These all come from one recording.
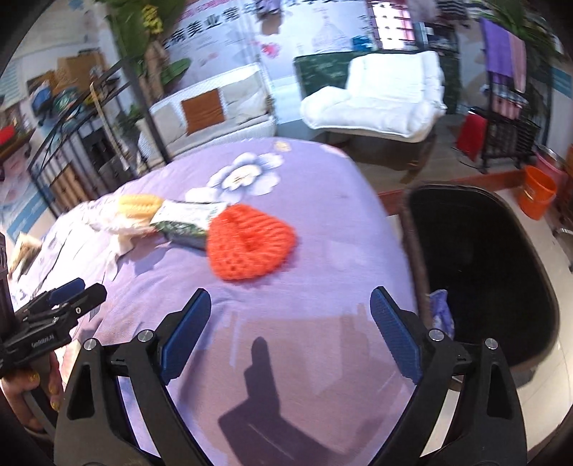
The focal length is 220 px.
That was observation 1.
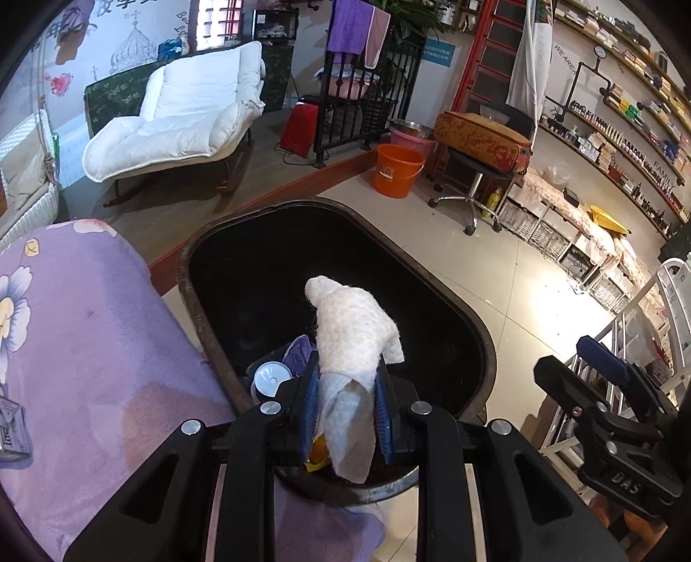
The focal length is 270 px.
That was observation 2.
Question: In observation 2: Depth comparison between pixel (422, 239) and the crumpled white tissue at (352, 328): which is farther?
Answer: Pixel (422, 239).

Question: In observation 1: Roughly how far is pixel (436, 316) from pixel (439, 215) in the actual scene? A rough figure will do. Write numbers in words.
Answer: Twenty-three centimetres.

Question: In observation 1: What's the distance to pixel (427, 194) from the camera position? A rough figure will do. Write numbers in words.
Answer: Twenty-nine centimetres.

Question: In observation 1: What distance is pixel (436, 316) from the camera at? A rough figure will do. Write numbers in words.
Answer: Thirty-seven centimetres.

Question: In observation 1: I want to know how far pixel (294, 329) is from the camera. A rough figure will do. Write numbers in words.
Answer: Fourteen centimetres.

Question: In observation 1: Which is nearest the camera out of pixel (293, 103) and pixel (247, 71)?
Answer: Pixel (247, 71).

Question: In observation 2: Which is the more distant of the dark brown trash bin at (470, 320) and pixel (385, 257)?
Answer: Pixel (385, 257).

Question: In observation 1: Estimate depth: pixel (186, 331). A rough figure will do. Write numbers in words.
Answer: Eight centimetres.

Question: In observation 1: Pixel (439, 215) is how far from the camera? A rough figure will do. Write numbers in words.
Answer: Thirty-one centimetres.

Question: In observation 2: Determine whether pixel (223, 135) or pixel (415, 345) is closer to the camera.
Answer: Pixel (415, 345).

